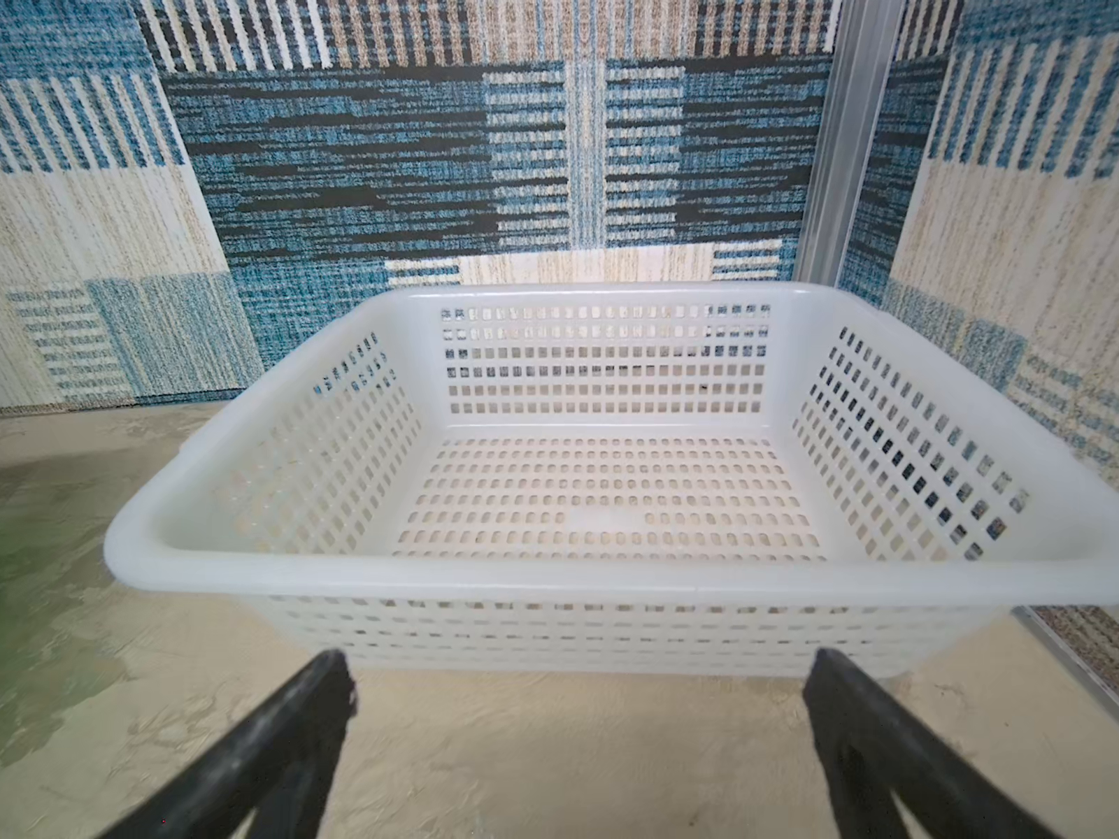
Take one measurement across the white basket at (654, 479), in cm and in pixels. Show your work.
True span: about 34.5 cm
Opposite edges: (167, 465), (1107, 486)
Span in the image = sqrt((1107 - 167)^2 + (486 - 465)^2) = 940 px
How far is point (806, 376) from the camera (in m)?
0.338
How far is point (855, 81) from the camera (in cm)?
38.4
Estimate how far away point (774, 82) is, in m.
0.404
